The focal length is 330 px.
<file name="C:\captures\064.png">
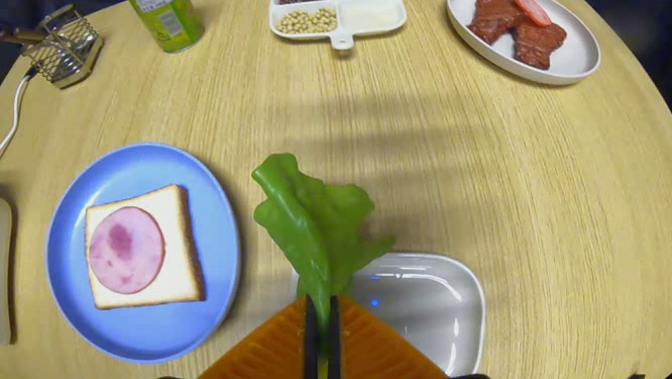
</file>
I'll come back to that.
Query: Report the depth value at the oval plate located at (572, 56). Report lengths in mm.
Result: 298
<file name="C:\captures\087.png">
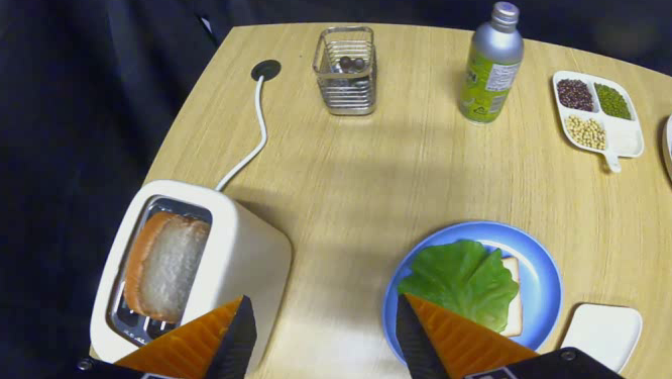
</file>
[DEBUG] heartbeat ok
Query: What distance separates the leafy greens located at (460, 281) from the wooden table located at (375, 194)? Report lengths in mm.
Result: 163
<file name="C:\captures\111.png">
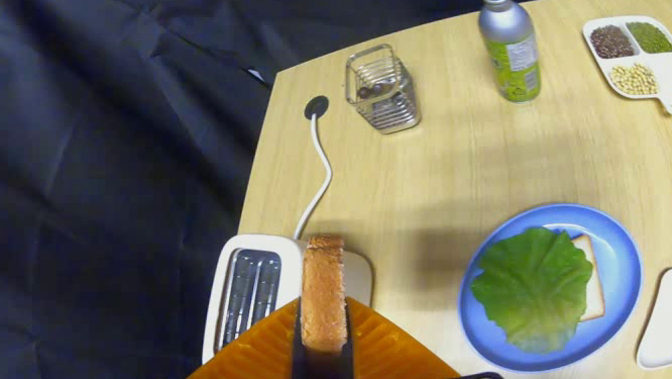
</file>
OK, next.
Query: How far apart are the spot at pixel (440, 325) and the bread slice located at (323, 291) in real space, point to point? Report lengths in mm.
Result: 299
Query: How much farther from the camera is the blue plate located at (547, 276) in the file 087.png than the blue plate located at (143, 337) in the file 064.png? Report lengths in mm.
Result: 95
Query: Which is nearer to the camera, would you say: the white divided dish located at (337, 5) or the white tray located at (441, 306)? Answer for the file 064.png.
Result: white tray
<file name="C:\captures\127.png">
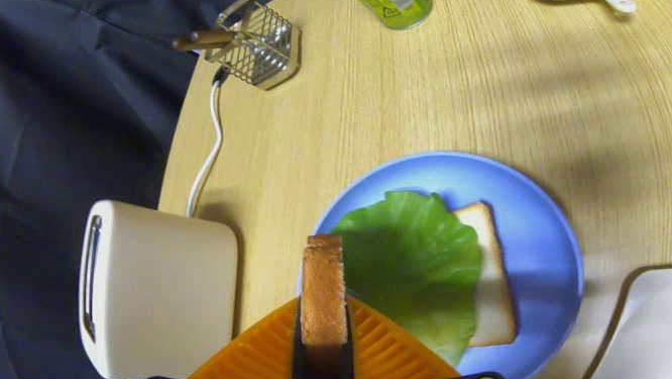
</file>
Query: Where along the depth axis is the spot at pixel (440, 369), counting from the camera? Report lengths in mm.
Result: 86
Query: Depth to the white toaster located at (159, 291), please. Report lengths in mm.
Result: 266
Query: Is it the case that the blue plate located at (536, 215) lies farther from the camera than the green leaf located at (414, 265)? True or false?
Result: false
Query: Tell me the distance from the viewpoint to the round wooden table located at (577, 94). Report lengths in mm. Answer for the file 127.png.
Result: 183
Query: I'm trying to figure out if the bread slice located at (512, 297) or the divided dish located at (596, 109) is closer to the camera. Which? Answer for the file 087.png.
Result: bread slice
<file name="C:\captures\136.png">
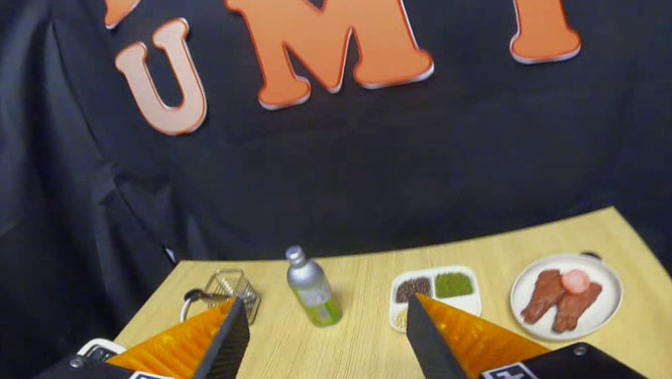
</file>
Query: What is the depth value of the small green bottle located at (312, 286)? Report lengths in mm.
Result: 502
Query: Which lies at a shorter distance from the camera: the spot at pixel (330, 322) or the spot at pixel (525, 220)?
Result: spot at pixel (330, 322)
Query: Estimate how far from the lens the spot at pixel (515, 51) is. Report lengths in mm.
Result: 458
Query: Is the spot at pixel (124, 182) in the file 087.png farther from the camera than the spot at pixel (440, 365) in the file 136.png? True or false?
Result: true
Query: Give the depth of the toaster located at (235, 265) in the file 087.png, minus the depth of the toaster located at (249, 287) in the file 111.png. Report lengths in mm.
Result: -79
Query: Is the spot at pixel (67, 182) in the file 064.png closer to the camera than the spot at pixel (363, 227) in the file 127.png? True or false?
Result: false
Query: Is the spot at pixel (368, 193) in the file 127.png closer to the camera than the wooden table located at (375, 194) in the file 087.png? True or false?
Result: true
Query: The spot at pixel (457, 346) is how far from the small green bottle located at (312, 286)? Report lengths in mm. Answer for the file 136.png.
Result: 428
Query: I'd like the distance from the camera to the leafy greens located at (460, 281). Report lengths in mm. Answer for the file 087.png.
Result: 320
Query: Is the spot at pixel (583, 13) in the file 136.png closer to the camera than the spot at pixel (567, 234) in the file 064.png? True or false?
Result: false
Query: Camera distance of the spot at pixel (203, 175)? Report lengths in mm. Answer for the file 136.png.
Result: 866
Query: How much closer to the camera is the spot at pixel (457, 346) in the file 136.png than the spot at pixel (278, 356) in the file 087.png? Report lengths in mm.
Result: 248
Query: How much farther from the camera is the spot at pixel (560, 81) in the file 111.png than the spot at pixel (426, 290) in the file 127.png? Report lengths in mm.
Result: 158
